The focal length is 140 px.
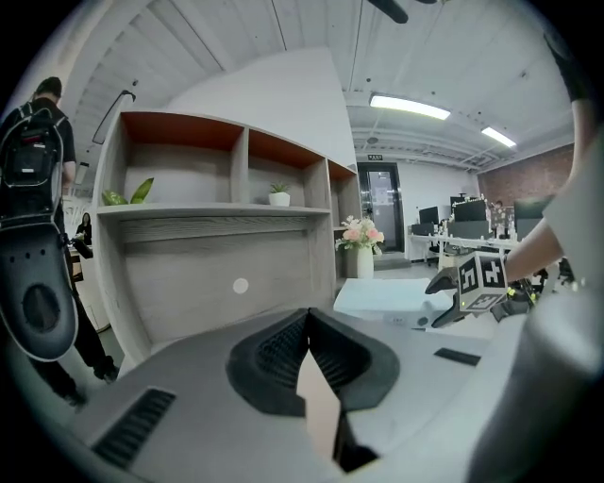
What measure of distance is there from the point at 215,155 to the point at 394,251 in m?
3.877

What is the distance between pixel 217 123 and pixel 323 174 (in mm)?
379

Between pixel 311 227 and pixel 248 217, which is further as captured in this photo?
pixel 311 227

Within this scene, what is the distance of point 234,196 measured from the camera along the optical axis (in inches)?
14.06

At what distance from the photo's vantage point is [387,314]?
30.5cm

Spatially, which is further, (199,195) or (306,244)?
(306,244)

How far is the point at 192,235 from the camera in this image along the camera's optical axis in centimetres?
32.1

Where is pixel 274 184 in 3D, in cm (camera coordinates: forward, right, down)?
(49.9, -10.9, -20.5)

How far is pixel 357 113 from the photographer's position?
1733 millimetres

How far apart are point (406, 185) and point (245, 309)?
160.52 inches

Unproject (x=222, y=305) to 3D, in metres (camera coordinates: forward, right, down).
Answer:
(0.374, -0.246, 0.197)

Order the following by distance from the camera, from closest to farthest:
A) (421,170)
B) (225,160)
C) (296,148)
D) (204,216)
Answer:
(204,216), (225,160), (296,148), (421,170)

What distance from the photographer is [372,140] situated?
2047 mm

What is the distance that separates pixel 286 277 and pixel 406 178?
3961mm

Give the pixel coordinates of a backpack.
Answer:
(34, 142)

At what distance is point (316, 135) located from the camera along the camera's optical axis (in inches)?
26.34

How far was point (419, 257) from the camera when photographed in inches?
119.88

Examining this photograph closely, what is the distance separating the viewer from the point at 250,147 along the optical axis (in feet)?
1.253
